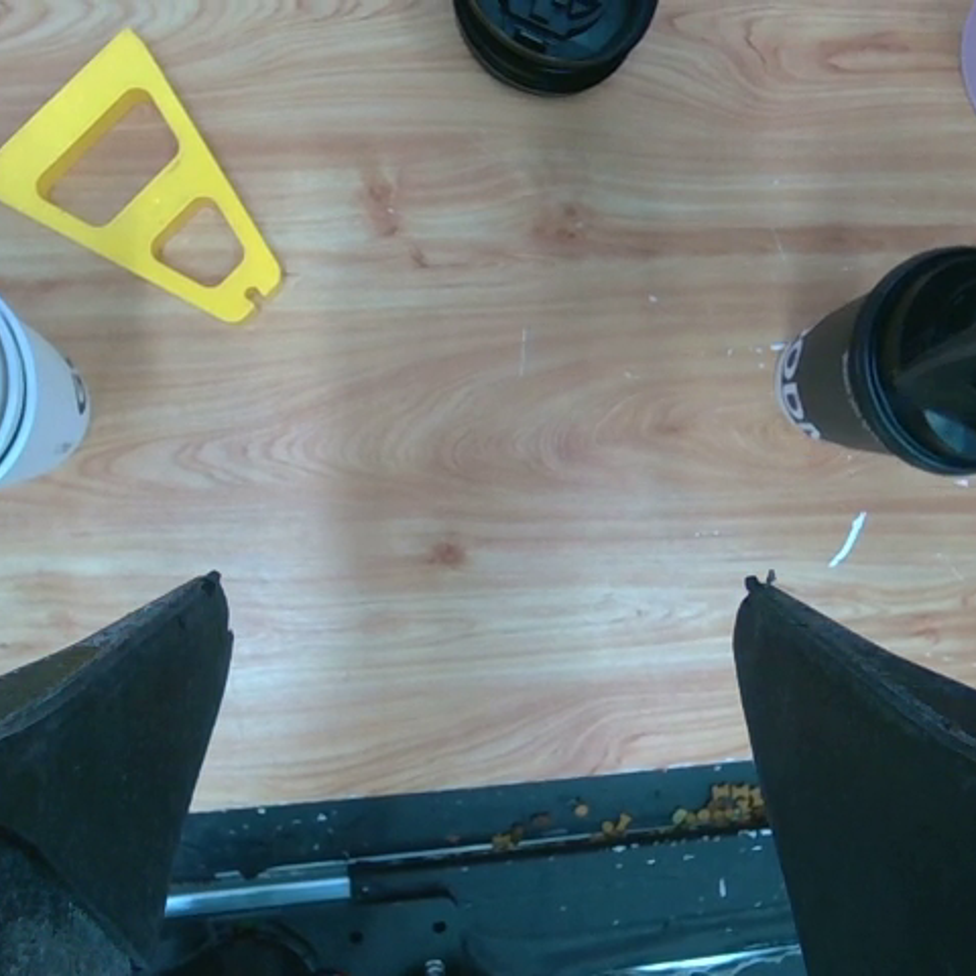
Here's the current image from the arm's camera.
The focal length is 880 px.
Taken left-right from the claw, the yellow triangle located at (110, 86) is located 17cm left.
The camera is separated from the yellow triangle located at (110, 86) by 38cm.
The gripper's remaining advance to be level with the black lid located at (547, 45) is 32cm.
